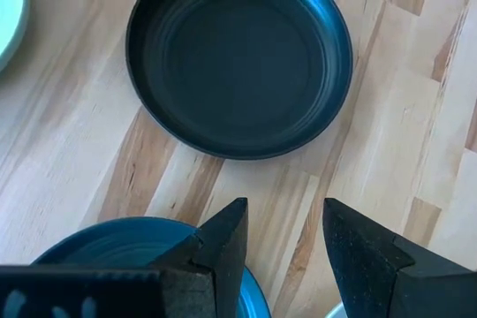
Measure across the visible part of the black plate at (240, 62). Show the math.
Real span ≈ 18.9 cm
Edge pixels: (132, 79), (350, 79)
Span in pixels = 350 − 132 = 218 px
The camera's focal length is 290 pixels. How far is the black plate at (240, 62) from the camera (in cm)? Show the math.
Distance = focal length × real span / span in pixels = 290 × 18.9 / 218 = 25.1 cm
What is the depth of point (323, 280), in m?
0.255
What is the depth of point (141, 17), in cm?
24.4
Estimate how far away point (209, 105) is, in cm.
25.7
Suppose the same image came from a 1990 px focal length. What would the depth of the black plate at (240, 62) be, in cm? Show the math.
Distance = focal length × real span / span in pixels = 1990 × 18.9 / 218 = 172.5 cm
